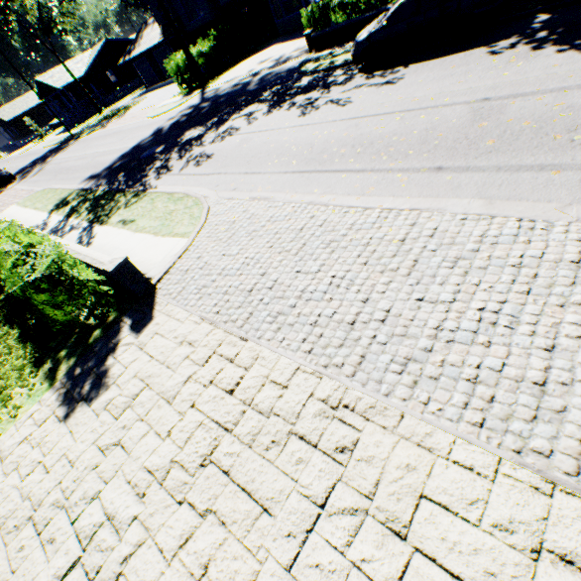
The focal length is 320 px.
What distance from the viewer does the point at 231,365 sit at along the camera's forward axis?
4.73m

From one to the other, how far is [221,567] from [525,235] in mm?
5235

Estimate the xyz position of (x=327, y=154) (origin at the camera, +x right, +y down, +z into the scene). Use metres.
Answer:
(0.98, -3.52, 8.30)

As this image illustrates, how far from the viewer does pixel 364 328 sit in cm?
419

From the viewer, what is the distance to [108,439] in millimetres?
4702

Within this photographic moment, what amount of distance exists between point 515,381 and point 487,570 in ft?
5.31

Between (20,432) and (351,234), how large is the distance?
6777 mm

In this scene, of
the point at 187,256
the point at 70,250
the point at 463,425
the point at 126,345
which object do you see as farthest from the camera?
the point at 70,250

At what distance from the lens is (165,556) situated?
10.8 feet

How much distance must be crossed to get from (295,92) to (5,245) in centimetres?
1172

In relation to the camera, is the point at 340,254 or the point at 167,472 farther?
the point at 340,254

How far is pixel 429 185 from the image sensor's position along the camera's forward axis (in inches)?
226

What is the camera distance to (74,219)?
1337cm

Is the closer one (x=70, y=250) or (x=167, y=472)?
(x=167, y=472)

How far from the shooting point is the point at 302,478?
327 centimetres

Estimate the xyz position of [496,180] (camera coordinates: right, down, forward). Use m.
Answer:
(3.36, -1.78, 5.13)

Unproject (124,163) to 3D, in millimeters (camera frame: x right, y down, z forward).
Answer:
(-8927, -6847, 17579)

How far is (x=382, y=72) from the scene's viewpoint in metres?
11.0

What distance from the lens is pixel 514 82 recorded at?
7063 millimetres

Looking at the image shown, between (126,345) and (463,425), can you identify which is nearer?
(463,425)

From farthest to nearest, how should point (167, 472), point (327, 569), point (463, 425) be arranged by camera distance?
1. point (167, 472)
2. point (463, 425)
3. point (327, 569)

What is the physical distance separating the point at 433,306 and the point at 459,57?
9.32 m

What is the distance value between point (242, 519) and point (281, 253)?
4.17 meters
